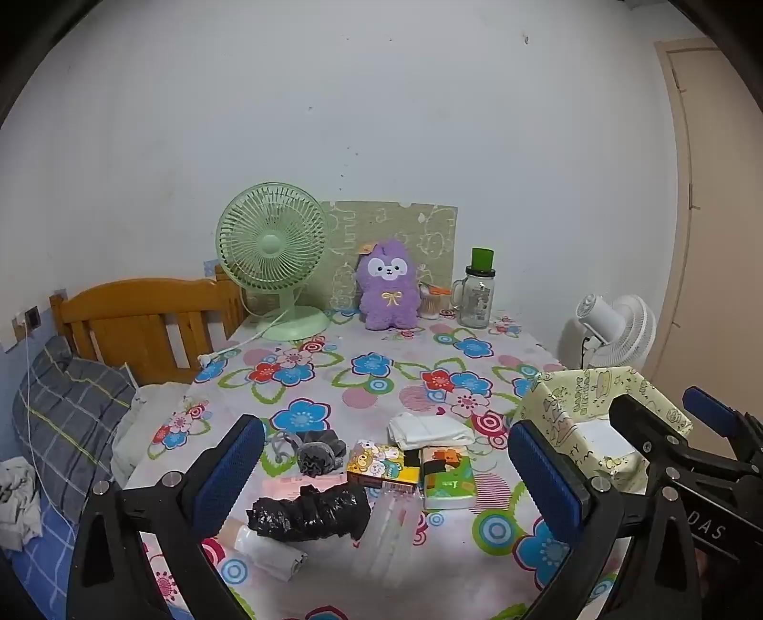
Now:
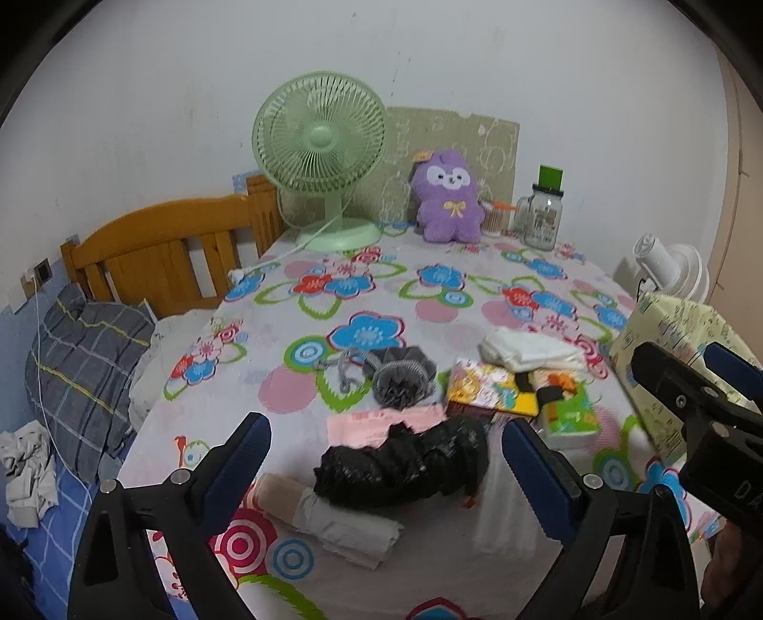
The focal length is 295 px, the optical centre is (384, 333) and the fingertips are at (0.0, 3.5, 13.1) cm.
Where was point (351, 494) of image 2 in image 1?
[271, 530]
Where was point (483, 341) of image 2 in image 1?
[388, 424]
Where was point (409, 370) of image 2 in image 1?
[319, 449]
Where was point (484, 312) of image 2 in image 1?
[401, 397]
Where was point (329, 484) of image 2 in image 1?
[256, 522]
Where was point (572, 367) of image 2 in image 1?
[459, 444]
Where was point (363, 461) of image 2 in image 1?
[278, 509]
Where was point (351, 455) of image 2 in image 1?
[272, 504]
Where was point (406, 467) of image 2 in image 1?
[307, 515]
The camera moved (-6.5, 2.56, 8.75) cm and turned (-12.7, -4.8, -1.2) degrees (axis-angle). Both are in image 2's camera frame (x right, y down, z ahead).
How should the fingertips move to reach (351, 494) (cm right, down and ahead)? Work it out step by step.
In image 1: (271, 530)
Lens distortion: too large to triangulate
Estimated depth ≈ 15.2 cm
Right of the camera ≈ -1.9 cm
Down from the camera ≈ 9.3 cm
From the fingertips = (right, down, depth) − fingertips = (-1.9, 9.3, 15.2) − (0.0, 3.5, 13.1) = (-1.9, 5.8, 2.1) cm
Between the fingers? no
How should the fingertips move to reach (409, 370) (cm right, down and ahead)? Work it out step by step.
In image 1: (319, 449)
Lens distortion: too large to triangulate
Estimated depth ≈ 22.7 cm
Right of the camera = (x − centre x) × depth ÷ focal length = (409 − 384) × 22.7 ÷ 295 = 1.9 cm
Down from the camera = (y − centre y) × depth ÷ focal length = (370 − 333) × 22.7 ÷ 295 = 2.8 cm
From the fingertips = (right, down, depth) − fingertips = (1.9, 2.8, 22.7) − (0.0, 3.5, 13.1) = (1.9, -0.7, 9.6) cm
Between the fingers? no
